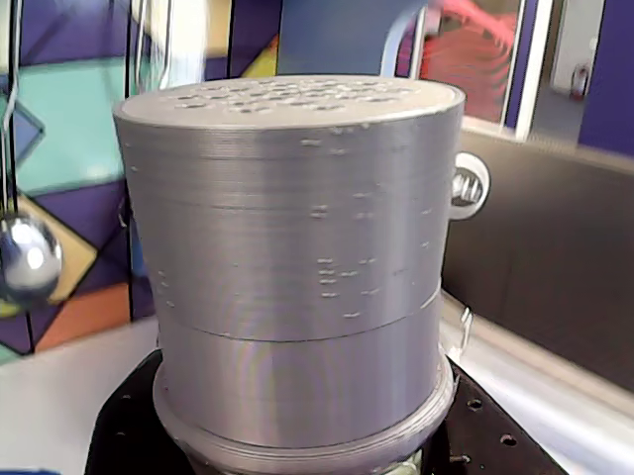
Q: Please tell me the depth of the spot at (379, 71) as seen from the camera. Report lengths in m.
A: 0.368
